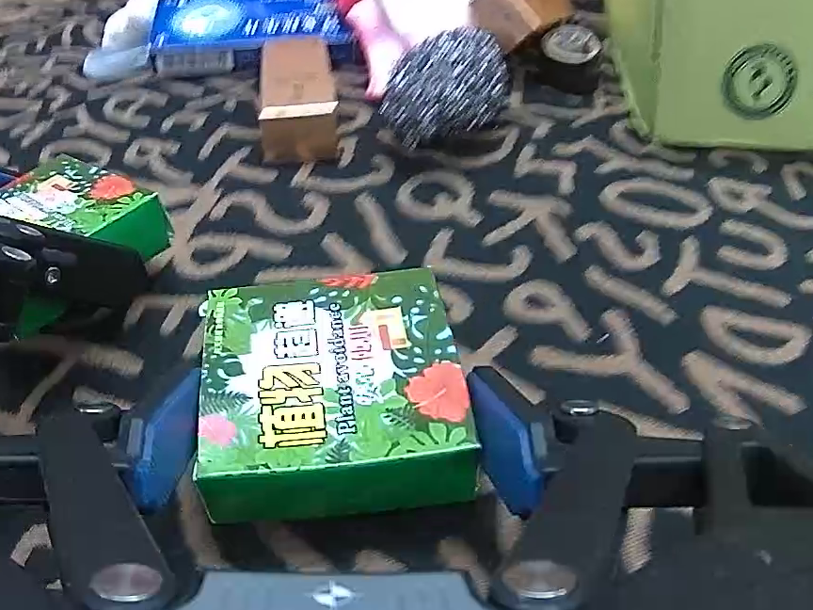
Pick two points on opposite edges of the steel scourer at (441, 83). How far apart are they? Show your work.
Actual size: about 4.3 cm
Edges: (424, 40), (464, 137)
Apparent size = sqrt((464 - 424)^2 + (137 - 40)^2) = 105 px
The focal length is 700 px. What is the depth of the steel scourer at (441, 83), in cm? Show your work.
Distance from the camera = focal length * actual size / apparent size = 700 * 4.3 / 105 = 28.7 cm
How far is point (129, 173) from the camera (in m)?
0.300
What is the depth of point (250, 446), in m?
0.122
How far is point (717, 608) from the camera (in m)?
0.047
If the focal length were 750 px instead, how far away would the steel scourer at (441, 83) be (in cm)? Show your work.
Distance from the camera = focal length * actual size / apparent size = 750 * 4.3 / 105 = 30.7 cm
